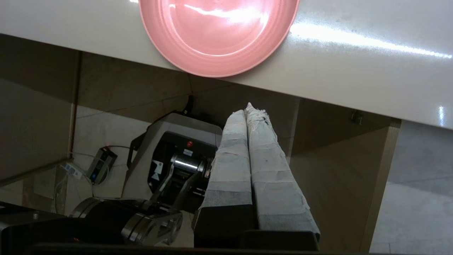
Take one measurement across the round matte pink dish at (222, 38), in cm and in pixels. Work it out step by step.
True size ≈ 16.8 cm
Opposite edges: (150, 38), (284, 38)
Apparent size = 284 - 150 = 134 px
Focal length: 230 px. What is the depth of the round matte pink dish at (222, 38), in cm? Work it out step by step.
Distance from the camera = focal length * true size / apparent size = 230 * 16.8 / 134 = 28.8 cm
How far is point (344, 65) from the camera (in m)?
0.284
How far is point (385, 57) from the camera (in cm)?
27.6
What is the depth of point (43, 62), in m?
1.035
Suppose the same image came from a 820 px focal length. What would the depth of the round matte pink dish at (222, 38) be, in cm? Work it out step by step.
Distance from the camera = focal length * true size / apparent size = 820 * 16.8 / 134 = 102.8 cm
